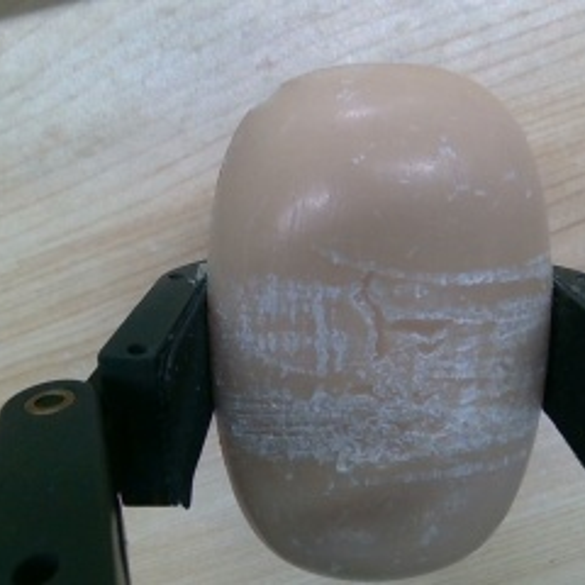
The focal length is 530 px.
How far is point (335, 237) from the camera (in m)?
0.074
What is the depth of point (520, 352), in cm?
8.3
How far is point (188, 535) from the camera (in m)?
0.161
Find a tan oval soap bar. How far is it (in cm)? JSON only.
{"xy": [381, 266], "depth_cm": 7.5}
